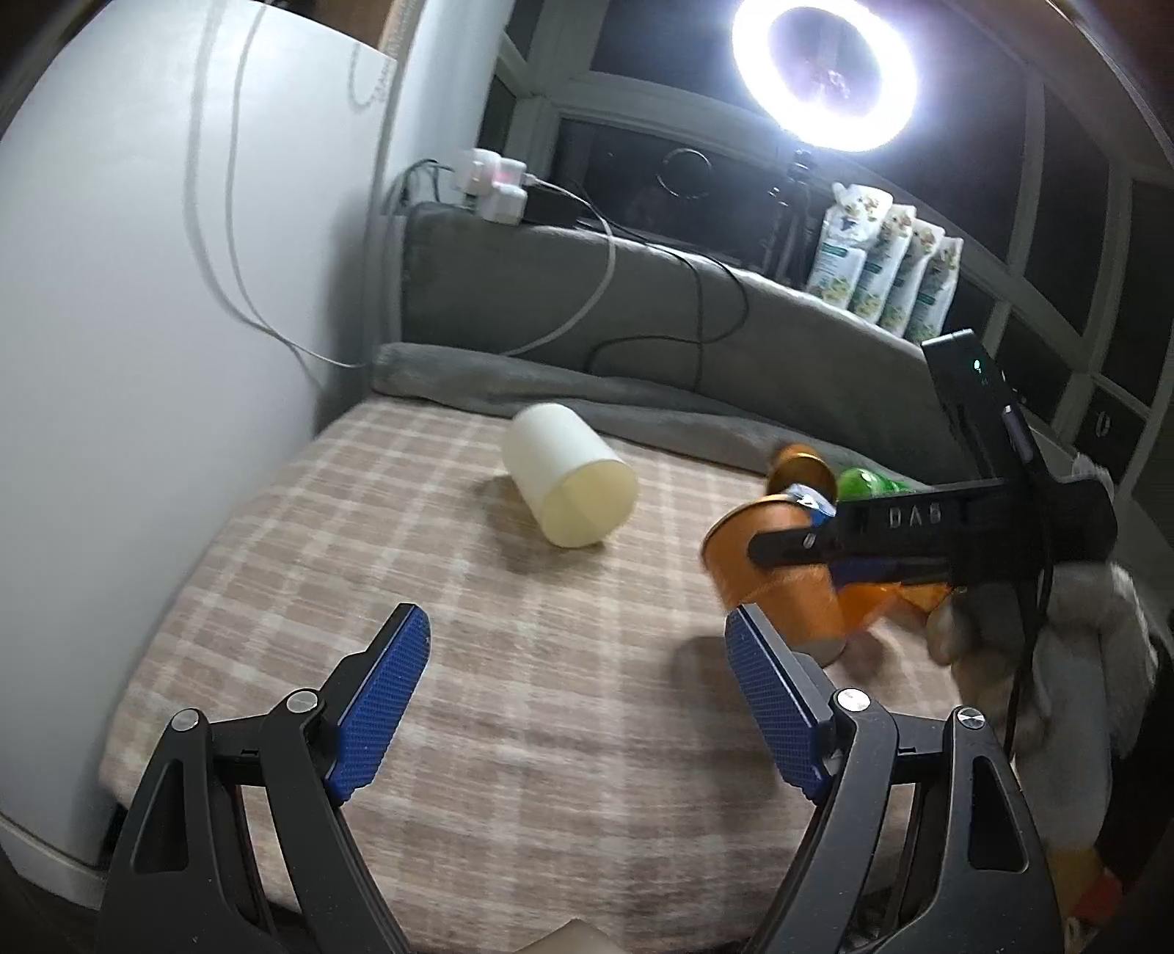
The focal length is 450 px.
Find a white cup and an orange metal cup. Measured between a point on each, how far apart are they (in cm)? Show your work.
White cup: at (577, 488), depth ≈ 28.5 cm
Orange metal cup: at (797, 597), depth ≈ 19.1 cm
Gap across the image ≈ 11.6 cm
Depth gap = 28.5 - 19.1 = 9.4 cm
Straight-line distance = √(gap across the image² + depth gap²) = √(11.6² + 9.4²) = 14.9 cm
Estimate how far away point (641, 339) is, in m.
0.460
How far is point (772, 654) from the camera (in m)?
0.089
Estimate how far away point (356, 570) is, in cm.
25.4
